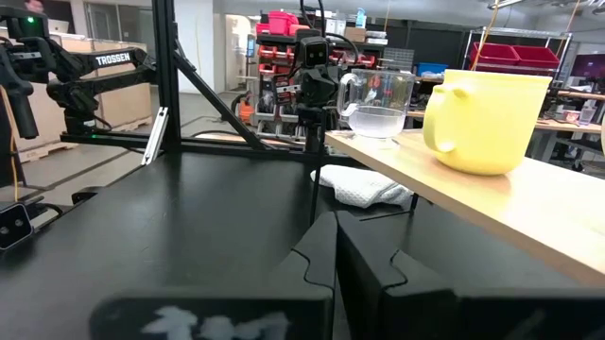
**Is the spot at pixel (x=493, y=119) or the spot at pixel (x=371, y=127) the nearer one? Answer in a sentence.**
Of the spot at pixel (x=493, y=119) and the spot at pixel (x=371, y=127), the camera is closer to the spot at pixel (x=493, y=119).

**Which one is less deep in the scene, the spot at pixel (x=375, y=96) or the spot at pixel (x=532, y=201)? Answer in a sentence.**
In the comparison between the spot at pixel (x=375, y=96) and the spot at pixel (x=532, y=201), the closer to the camera is the spot at pixel (x=532, y=201).

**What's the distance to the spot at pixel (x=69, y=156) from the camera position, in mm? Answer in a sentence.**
The camera is separated from the spot at pixel (x=69, y=156) by 2762 mm.

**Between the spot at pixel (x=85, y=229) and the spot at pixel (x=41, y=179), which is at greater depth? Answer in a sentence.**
Checking the spot at pixel (x=85, y=229) against the spot at pixel (x=41, y=179), the farther from the camera turns out to be the spot at pixel (x=41, y=179).

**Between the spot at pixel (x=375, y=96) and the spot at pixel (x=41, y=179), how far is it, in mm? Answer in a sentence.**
The Euclidean distance from the spot at pixel (x=41, y=179) to the spot at pixel (x=375, y=96) measures 2788 mm.

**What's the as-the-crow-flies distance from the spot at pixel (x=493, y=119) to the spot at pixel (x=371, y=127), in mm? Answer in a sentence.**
From the spot at pixel (x=493, y=119) to the spot at pixel (x=371, y=127) it is 125 mm.

